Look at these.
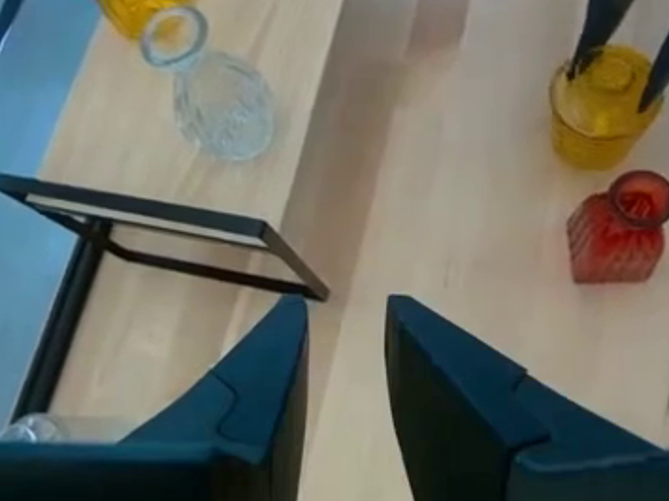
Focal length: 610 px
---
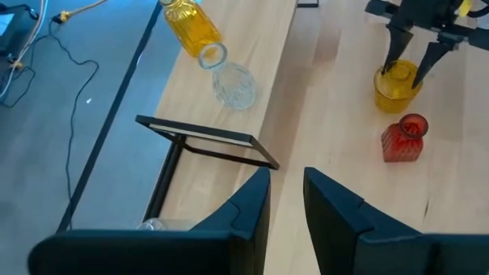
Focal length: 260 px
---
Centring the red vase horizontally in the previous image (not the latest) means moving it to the left.
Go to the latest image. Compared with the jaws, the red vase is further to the right in the image.
